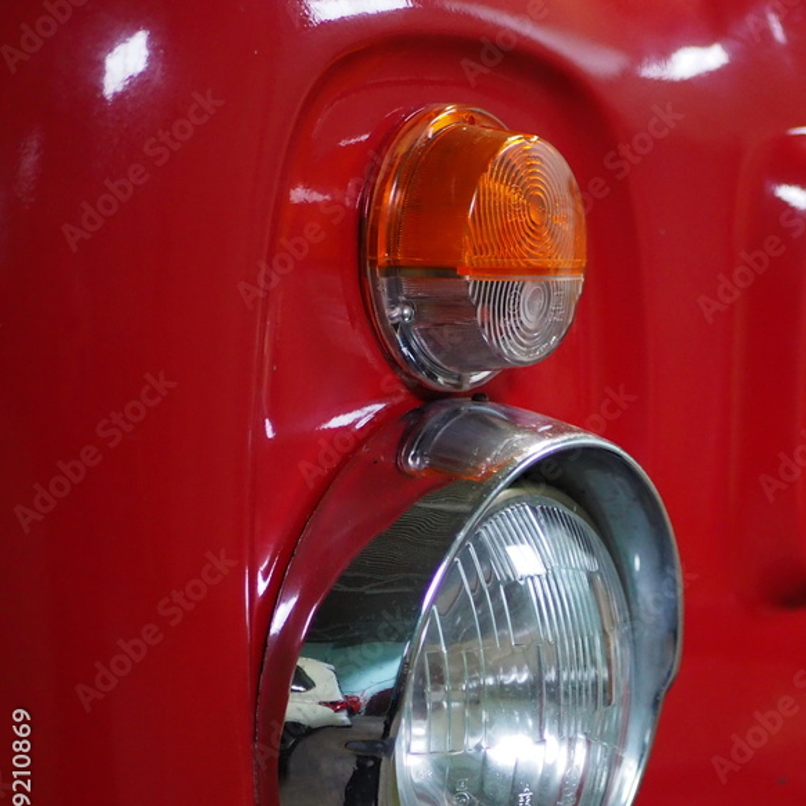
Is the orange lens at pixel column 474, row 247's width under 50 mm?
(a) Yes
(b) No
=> (b)
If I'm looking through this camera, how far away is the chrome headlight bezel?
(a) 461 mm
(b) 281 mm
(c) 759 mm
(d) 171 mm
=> (c)
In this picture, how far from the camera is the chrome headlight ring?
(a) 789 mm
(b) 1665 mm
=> (a)
